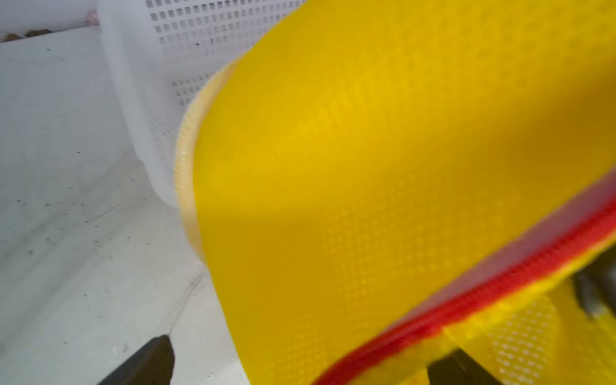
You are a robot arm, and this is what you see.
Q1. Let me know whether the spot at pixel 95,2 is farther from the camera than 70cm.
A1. Nope

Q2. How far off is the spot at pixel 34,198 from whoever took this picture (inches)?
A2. 12.5in

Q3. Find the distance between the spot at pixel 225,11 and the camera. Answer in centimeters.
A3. 38.1cm

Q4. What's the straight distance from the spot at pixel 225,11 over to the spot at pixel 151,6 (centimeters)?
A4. 9.4cm

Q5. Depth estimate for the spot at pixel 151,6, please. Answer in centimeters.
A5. 33.7cm

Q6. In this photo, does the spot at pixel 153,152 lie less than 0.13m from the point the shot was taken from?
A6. Nope

